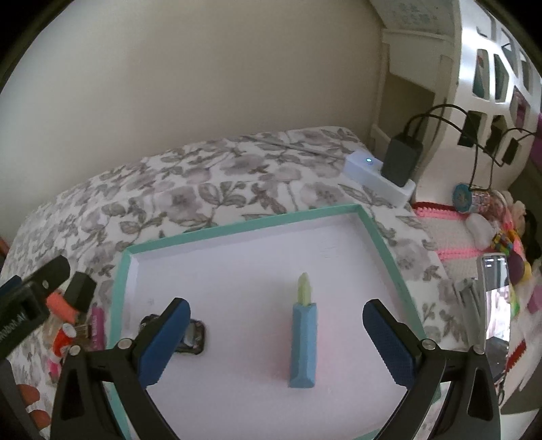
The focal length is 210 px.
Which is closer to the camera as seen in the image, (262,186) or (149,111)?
(262,186)

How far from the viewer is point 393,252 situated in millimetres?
223

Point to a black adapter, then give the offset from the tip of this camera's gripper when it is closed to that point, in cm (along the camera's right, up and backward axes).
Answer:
[402, 159], offset (16.6, 14.0, -9.2)

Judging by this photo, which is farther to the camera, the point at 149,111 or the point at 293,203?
the point at 149,111

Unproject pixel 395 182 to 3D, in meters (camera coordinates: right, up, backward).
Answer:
(0.172, 0.080, -0.253)

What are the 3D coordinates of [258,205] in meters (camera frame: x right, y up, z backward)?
(-0.021, 0.044, -0.279)

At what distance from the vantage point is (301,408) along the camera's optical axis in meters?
0.132

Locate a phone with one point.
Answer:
[496, 298]

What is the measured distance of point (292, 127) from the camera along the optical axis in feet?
1.465

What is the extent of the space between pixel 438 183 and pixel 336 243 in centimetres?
22.6

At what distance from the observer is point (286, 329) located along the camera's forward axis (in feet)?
0.584

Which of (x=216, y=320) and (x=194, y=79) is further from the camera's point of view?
(x=194, y=79)

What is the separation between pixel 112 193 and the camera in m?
0.334

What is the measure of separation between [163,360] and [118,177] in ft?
1.575

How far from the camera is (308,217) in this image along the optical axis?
232mm

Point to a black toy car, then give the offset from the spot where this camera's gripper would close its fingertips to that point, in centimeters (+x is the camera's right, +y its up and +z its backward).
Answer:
[195, 337], offset (-7.0, -4.9, -2.7)

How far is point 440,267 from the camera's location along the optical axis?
0.671ft

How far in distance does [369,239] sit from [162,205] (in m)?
0.294

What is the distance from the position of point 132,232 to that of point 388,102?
60.3 centimetres

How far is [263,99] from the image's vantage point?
0.389m
